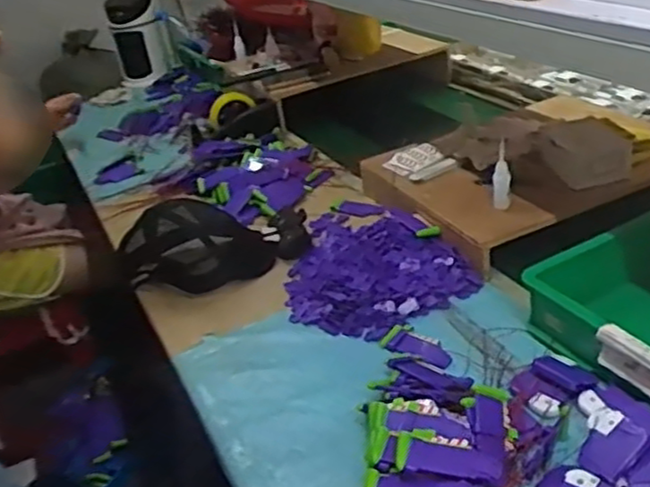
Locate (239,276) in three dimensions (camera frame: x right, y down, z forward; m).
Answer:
(-0.132, 0.051, 1.108)

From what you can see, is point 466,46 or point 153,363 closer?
point 153,363

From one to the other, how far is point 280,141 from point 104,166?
528 millimetres

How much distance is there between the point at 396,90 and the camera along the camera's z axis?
1.629m

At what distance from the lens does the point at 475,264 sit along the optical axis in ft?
3.205

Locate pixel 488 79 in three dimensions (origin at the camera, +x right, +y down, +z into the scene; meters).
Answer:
(0.367, -0.369, 1.606)

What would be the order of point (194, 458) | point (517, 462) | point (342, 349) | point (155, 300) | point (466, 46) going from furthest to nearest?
point (466, 46) > point (194, 458) > point (155, 300) > point (342, 349) > point (517, 462)

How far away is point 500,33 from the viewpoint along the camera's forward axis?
182.1 cm

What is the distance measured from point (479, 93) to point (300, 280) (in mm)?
818

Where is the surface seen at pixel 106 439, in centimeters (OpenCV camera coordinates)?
(-44.7, 40.1, 146.7)

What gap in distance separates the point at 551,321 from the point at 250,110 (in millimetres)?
879

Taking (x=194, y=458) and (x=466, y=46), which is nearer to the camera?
(x=194, y=458)

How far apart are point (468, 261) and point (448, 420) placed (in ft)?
1.076

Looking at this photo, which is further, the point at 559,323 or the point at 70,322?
the point at 70,322

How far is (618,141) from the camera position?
0.990 metres

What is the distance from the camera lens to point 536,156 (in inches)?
42.78

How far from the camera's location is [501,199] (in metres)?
0.996

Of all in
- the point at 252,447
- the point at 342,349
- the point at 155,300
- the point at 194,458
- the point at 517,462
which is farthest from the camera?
the point at 194,458

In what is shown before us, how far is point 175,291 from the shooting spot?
110.8 centimetres

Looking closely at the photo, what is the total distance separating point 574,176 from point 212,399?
0.583 metres

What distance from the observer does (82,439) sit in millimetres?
1479

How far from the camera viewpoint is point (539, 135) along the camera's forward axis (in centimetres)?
109.8

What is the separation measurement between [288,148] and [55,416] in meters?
0.770
